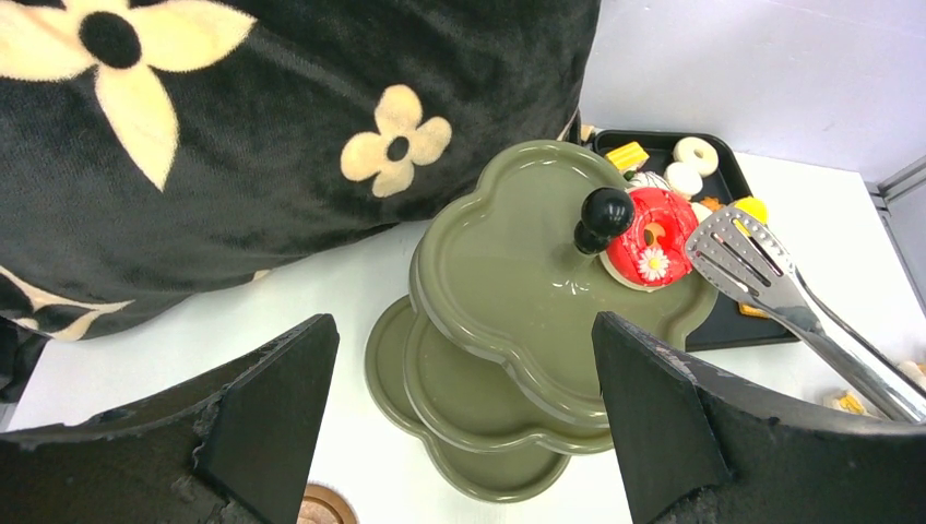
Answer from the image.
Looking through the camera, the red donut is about 11.6 inches away.
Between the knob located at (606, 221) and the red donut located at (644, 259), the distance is 2.3 inches.
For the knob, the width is 1.0 inches.
